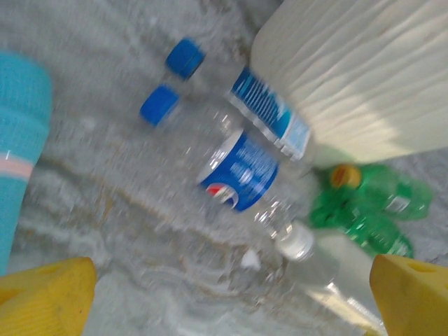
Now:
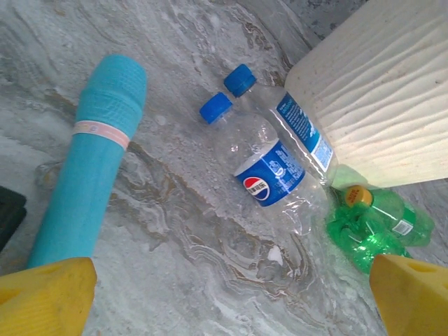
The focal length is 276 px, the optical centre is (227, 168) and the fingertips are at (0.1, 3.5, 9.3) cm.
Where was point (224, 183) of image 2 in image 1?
[181, 188]
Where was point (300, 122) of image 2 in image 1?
[264, 104]
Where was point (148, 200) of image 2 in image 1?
[79, 228]
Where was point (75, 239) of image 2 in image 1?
out of view
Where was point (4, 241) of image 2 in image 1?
out of view
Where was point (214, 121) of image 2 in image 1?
[160, 121]
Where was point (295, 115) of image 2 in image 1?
[256, 97]
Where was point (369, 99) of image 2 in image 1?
[345, 65]
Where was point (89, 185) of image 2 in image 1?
out of view
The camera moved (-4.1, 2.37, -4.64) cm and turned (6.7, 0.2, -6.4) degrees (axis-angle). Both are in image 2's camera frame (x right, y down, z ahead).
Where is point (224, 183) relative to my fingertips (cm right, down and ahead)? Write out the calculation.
In image 1: (181, 188)
Lens distortion: small
Without the rotation = (181, 188) rotated by (-6.7, -0.2, 6.4) degrees = (176, 215)
Disparity in x = 176 - 224 = -48 px
Pixels from centre = 176 - 227 = -51 px
Depth = (focal length × move right - pixels from centre × move ahead) / disparity = (276 × (-4.1) - (-51) × (-4.64)) / (-48) = (-1131.6 - 236.64) / (-48) = -1368.24 / (-48) = 28.5 cm
Right of the camera = (x - centre x) × depth / focal length = (224 - 227) × 28.5 / 276 = -0.3 cm
Down from the camera = (y - centre y) × depth / focal length = (183 - 168) × 28.5 / 276 = 1.5 cm
Offset = (right, down, depth) - fingertips = (-0.3, 1.5, 28.5) - (0.1, 3.5, 9.3) = (-0.4, -2.0, 19.2) cm
Would closing now pinch that exact spot? no
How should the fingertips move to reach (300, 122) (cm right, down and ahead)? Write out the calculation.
In image 1: (264, 104)
Lens distortion: small
Without the rotation = (264, 104) rotated by (-6.7, -0.2, 6.4) degrees = (267, 142)
Disparity in x = 267 - 300 = -33 px
Pixels from centre = 267 - 227 = 40 px
Depth = (focal length × move right - pixels from centre × move ahead) / disparity = (276 × (-4.1) - 40 × (-4.64)) / (-33) = (-1131.6 - (-185.6)) / (-33) = -946 / (-33) = 28.7 cm
Right of the camera = (x - centre x) × depth / focal length = (300 - 227) × 28.7 / 276 = 7.6 cm
Down from the camera = (y - centre y) × depth / focal length = (122 - 168) × 28.7 / 276 = -4.8 cm
Offset = (right, down, depth) - fingertips = (7.6, -4.8, 28.7) - (0.1, 3.5, 9.3) = (7.5, -8.3, 19.4) cm
Would closing now pinch that exact spot? no
